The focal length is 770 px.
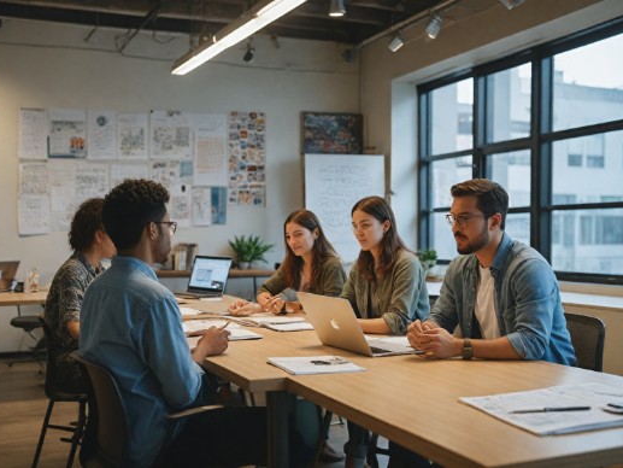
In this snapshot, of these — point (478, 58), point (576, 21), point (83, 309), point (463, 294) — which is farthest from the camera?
point (478, 58)

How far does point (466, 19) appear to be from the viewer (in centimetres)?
633

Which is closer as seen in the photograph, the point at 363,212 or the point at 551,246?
the point at 363,212

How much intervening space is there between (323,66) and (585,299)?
4.19 metres

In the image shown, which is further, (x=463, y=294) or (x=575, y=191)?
(x=575, y=191)

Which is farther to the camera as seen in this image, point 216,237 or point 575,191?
point 216,237

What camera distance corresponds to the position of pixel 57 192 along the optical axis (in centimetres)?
709

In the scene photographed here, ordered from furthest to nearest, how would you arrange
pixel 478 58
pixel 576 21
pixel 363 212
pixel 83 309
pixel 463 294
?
pixel 478 58, pixel 576 21, pixel 363 212, pixel 463 294, pixel 83 309

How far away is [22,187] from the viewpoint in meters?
7.00

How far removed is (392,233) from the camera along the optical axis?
11.5 feet

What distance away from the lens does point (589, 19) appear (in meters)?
5.37

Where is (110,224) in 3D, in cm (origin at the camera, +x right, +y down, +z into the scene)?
(-61, -3, 233)

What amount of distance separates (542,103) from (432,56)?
1210 mm

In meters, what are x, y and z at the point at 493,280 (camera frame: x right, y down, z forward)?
(0.64, 0.16, 2.73)

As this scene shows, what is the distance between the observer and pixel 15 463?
3874 millimetres

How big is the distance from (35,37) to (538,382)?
6.26 meters

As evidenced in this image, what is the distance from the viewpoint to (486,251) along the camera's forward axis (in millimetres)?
2742

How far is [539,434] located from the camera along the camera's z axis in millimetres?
1608

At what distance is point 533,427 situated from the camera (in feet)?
5.40

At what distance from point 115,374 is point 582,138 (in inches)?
178

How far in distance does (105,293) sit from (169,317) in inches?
8.5

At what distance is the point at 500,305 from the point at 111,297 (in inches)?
52.5

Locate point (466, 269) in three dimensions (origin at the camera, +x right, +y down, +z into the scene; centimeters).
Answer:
(58, 13, 289)
